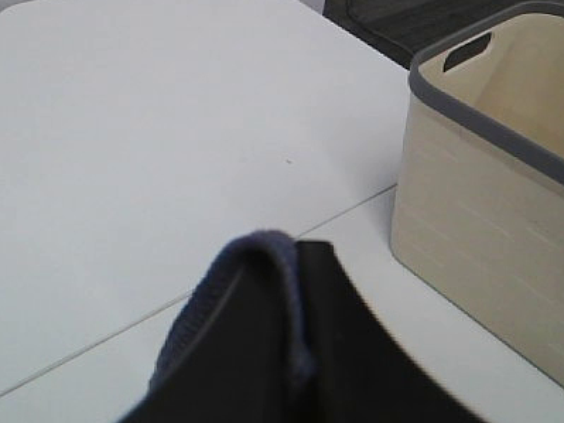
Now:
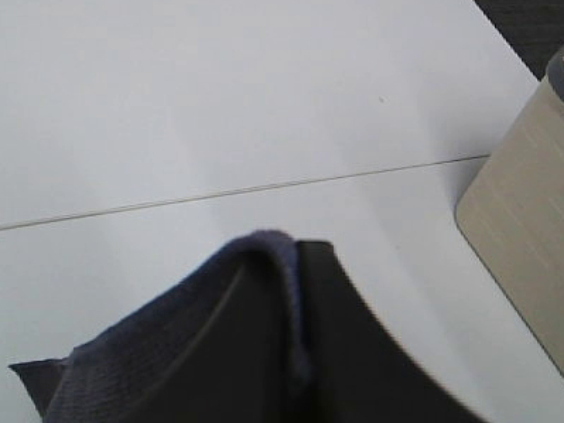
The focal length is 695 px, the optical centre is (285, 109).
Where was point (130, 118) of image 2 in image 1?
[34, 271]
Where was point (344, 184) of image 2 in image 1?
hidden
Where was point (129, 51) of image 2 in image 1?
[20, 204]
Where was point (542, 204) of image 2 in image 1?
[456, 211]
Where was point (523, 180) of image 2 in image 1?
[432, 193]
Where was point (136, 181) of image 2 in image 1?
[53, 336]
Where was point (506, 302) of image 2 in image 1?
[466, 318]
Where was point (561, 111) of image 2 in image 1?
[436, 116]
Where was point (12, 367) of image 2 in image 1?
out of view
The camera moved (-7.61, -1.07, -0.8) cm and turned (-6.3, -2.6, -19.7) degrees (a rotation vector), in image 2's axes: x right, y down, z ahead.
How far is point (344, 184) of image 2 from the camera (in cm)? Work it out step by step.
Same point in image 1: hidden, so can't triangulate
Depth by eye ≈ 69.8 cm
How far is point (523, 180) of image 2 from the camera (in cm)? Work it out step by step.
Same point in image 1: (432, 193)
Lens distortion: small
Without the rotation = (432, 193) rotated by (6.3, 2.6, 19.7) degrees = (439, 168)
Shift in x = 439 - 523 = -84 px
Pixels from centre = 439 - 285 = 154 px
Depth = (focal length * move right - pixels from centre * move ahead) / shift = (695 * (-7.61) - 154 * (-0.8)) / (-84) = (-5288.95 - (-123.2)) / (-84) = -5165.75 / (-84) = 61.5 cm
